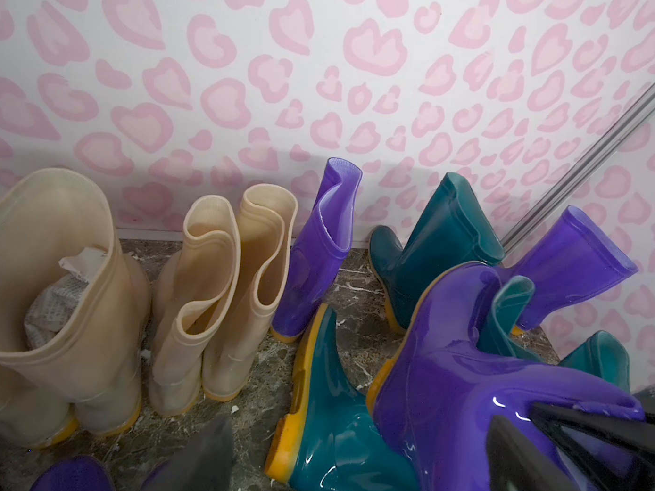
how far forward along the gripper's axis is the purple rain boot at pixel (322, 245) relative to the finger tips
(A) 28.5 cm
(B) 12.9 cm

(A)

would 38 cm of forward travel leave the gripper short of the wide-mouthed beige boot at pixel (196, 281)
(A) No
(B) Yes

(A)

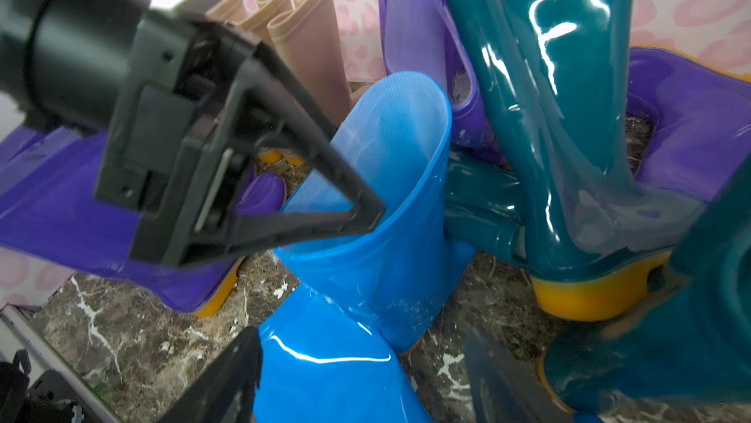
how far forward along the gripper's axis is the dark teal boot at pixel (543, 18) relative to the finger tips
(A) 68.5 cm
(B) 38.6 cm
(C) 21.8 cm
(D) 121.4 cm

(C)

